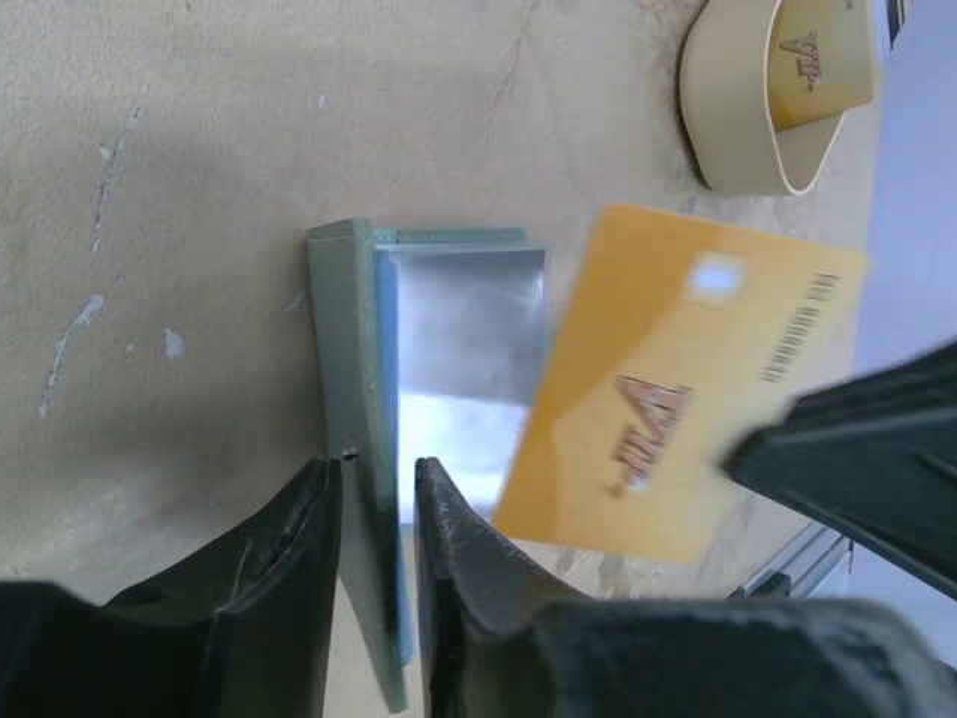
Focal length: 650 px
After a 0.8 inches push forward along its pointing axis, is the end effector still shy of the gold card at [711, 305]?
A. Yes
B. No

B

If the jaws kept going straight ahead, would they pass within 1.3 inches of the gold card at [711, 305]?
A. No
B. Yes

A

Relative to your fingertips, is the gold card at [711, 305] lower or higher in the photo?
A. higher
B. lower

A

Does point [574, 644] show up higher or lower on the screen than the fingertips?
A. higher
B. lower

B

